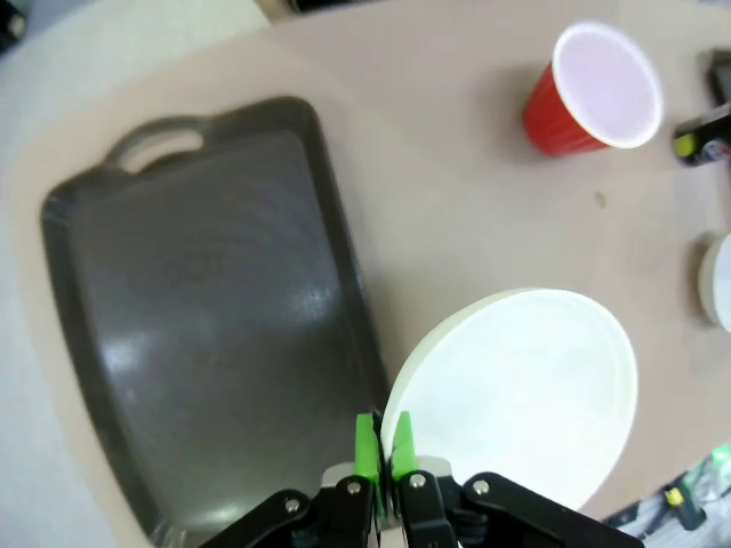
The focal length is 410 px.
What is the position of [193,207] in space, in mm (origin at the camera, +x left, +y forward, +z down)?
(132, 315, -61)

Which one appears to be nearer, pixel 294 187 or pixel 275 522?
pixel 275 522

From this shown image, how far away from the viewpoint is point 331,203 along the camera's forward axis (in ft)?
1.078

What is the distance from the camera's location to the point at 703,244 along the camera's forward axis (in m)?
0.369

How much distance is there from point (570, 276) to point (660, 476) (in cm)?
31.5

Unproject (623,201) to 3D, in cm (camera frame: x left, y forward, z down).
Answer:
(-27.7, 36.3, -8.5)

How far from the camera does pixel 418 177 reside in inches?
13.66

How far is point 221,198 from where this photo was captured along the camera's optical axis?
0.319 metres

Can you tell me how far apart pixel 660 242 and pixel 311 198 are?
1.222 feet

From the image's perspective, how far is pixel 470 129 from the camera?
34.8cm

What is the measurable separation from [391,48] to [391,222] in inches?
6.32

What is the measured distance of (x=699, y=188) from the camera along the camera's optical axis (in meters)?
0.367

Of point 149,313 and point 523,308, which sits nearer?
point 523,308

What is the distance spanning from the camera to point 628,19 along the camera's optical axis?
1.157ft

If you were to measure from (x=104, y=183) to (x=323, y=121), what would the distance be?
0.648 ft

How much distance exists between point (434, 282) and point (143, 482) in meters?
0.333

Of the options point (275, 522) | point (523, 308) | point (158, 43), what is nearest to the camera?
point (275, 522)

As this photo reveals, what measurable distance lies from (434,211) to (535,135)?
0.386ft

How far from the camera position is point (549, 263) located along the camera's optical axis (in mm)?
365

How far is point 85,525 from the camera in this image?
0.322 meters

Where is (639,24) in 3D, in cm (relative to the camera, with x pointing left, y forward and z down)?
(-35.2, 35.4, -32.2)

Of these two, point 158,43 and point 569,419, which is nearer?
point 569,419

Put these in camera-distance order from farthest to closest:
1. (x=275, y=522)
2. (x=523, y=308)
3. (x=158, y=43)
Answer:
(x=158, y=43)
(x=523, y=308)
(x=275, y=522)
